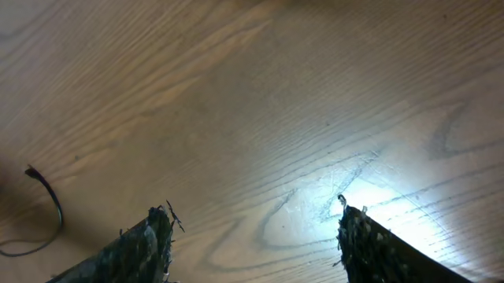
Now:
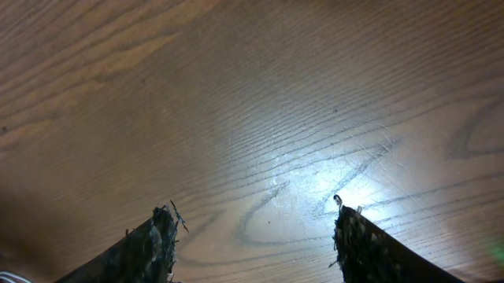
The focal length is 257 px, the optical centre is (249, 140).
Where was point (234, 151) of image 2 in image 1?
[249, 164]
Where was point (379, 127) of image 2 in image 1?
[366, 136]
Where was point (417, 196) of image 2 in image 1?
[411, 196]
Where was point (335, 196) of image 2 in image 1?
[340, 196]
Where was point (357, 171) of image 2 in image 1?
[353, 175]
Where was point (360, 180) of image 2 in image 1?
[357, 183]
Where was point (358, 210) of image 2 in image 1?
[363, 210]
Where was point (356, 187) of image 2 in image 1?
[355, 190]
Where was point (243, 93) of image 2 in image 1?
[253, 116]
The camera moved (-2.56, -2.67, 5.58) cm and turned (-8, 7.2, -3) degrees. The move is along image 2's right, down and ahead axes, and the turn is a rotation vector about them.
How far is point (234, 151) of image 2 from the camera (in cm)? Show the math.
Same point in image 1: (249, 164)
Lens distortion: small
With the camera's turn undone = (249, 164) rotated by (8, -7.2, 3) degrees = (216, 127)
Disparity in y = 127 - 151 = -24 px
Pixels from centre = 127 - 140 = -13 px
Depth = (focal length · move down - pixels from centre · move ahead) / disparity = (257 · (-2.67) - (-13) · 5.58) / (-24) = (-686.19 - (-72.54)) / (-24) = -613.65 / (-24) = 25.6 cm
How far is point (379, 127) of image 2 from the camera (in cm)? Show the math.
Same point in image 1: (366, 136)
Lens distortion: small
With the camera's turn undone = (366, 136) rotated by (8, -7.2, 3) degrees = (331, 106)
Disparity in x = 331 - 379 = -48 px
Pixels from centre = 331 - 249 = 82 px
Depth = (focal length · move right - pixels from centre · move ahead) / disparity = (257 · (-2.56) - 82 · 5.58) / (-48) = (-657.92 - 457.56) / (-48) = -1115.48 / (-48) = 23.2 cm
